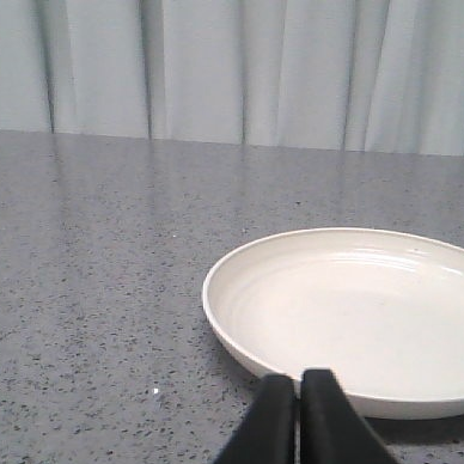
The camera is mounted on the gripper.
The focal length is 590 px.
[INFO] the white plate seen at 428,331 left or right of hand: right
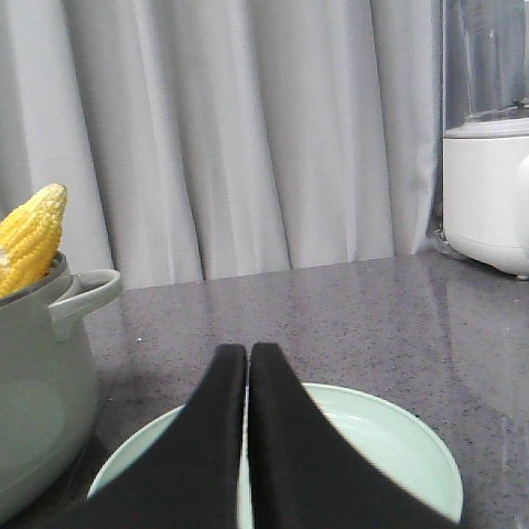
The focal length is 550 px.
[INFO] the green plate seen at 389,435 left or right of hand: right
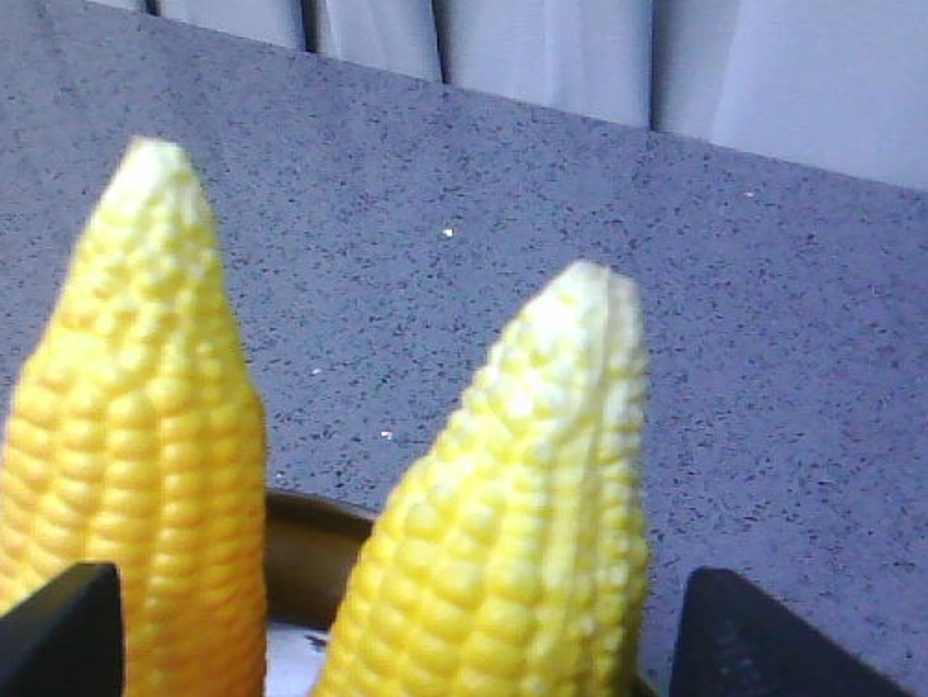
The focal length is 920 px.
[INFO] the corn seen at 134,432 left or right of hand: left
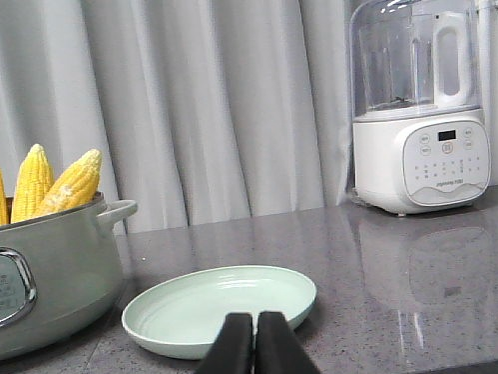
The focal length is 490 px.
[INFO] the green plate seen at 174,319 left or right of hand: left
